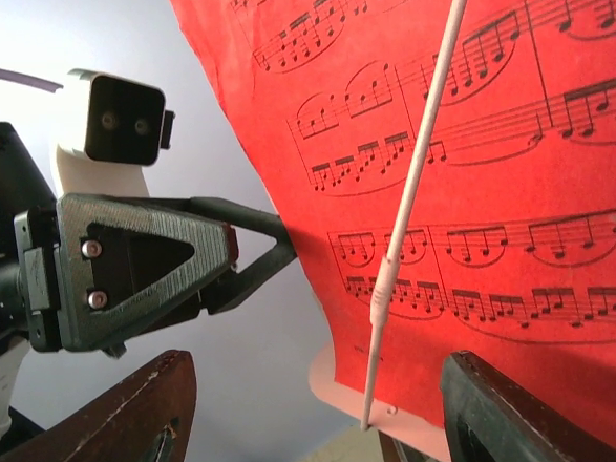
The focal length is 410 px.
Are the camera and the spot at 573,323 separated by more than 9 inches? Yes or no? No
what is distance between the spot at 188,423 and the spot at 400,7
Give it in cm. Approx. 11.5 centimetres
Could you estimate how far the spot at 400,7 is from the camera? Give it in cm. Approx. 10.6 centimetres
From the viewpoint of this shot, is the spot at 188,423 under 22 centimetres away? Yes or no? Yes
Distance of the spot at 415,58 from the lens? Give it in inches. Approx. 4.2 inches
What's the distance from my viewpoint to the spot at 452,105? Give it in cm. Approx. 10.3 centimetres
